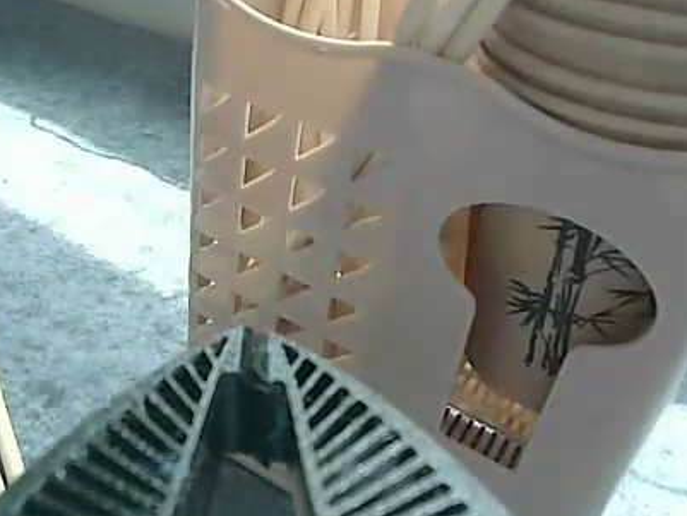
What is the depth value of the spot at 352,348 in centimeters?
About 21.4cm.
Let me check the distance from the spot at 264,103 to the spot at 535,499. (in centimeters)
It comes to 12.3cm.
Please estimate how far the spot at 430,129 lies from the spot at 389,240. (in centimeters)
My estimate is 3.3cm.
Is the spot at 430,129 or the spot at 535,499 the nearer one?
It looks like the spot at 430,129 is nearer.
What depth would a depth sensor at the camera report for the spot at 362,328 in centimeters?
Close to 20.8cm.
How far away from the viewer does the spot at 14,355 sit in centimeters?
Estimated at 28.4cm.
